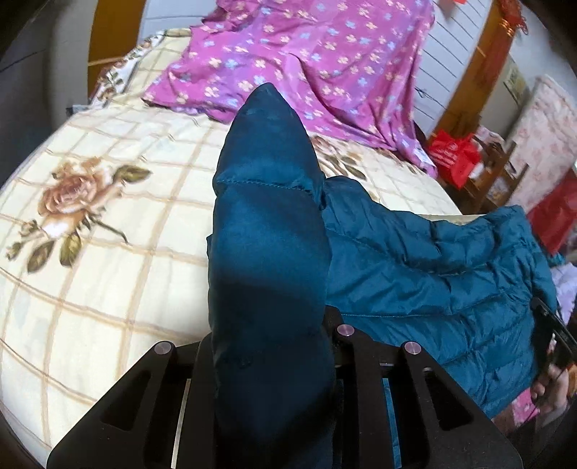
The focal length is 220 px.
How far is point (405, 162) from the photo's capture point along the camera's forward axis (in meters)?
0.903

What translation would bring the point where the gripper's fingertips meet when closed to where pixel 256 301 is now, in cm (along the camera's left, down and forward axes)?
(1.0, -1.2, -5.6)

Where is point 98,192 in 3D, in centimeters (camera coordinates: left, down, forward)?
(30.8, -7.3, 26.5)

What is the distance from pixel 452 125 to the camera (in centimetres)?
103.7

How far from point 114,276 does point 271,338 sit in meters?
0.238

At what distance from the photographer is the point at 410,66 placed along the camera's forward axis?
0.662 m

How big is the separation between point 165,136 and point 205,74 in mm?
286

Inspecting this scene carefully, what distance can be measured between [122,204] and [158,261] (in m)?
0.127

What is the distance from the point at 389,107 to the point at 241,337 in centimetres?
110.7

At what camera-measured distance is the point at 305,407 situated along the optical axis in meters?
0.050

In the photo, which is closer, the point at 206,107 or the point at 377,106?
the point at 206,107

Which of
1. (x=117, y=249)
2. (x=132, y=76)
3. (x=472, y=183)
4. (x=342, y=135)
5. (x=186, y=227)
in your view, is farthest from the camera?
(x=472, y=183)

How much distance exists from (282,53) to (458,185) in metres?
1.152

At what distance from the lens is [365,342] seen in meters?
0.071

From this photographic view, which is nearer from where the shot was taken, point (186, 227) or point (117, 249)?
point (117, 249)

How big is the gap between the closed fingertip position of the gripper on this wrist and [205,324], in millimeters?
128

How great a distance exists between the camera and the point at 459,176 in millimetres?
972

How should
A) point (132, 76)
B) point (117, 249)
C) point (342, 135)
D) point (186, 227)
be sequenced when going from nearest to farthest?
point (117, 249)
point (186, 227)
point (132, 76)
point (342, 135)

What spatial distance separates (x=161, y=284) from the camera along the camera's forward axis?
0.219 metres

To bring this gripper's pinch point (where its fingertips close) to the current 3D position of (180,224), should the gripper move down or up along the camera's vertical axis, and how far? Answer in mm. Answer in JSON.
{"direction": "up", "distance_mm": 51}

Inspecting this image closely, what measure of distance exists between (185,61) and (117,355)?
75.2 cm

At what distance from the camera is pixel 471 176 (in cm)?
98.0

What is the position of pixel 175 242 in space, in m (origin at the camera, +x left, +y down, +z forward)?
(0.142, 0.008, 0.260)

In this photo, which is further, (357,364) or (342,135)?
(342,135)

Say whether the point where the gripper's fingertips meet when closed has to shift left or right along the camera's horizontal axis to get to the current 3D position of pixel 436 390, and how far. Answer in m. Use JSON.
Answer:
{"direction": "right", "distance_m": 0.049}

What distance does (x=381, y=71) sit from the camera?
0.734 metres

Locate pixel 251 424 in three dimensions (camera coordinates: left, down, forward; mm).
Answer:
(9, 50, 42)
